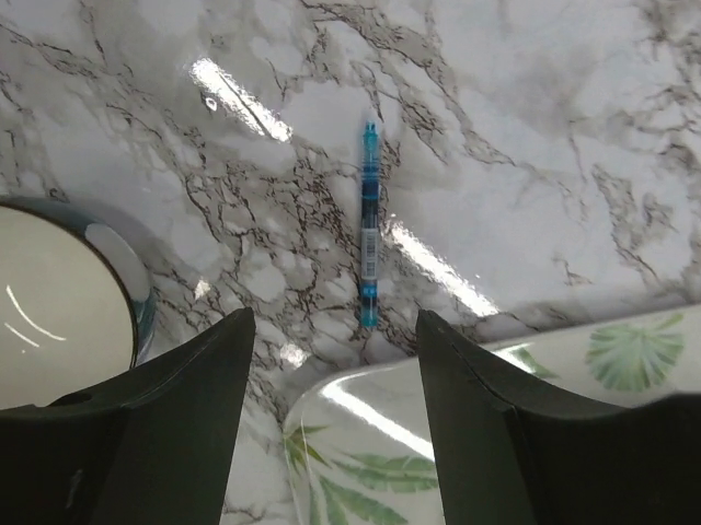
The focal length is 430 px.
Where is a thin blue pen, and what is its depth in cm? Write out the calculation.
Position in the image: (369, 224)
Edge pixels: (368, 328), (372, 121)
Span in pixels = √((372 − 368)² + (328 − 121)²) = 207 px
Real span ≈ 11.8 cm
Depth = focal length × real span / span in pixels = 430 × 11.8 / 207 = 24.5 cm
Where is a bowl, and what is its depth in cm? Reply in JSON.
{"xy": [55, 295], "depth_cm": 18.2}
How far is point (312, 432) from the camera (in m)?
0.273
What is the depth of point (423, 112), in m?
0.237
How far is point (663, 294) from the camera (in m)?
0.283
